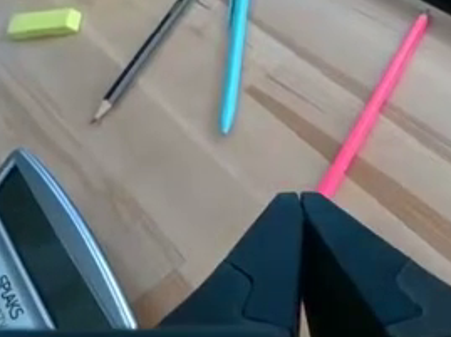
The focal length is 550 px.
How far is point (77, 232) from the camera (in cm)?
22.4
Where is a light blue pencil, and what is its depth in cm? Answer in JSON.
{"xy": [233, 56], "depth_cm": 34.3}
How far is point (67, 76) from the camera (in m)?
0.352
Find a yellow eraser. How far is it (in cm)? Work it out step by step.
Position in the image: (44, 25)
Edge pixels: (7, 28), (82, 19)
Size in pixels = √((82 - 7)² + (28 - 19)²) = 76 px
Actual size ≈ 5.3 cm
Distance = focal length × actual size / size in pixels = 550 × 5.3 / 76 = 38.4 cm
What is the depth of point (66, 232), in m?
0.227
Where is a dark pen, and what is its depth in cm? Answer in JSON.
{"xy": [156, 39], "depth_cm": 36.4}
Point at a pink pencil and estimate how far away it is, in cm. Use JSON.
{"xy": [374, 104], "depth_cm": 30.9}
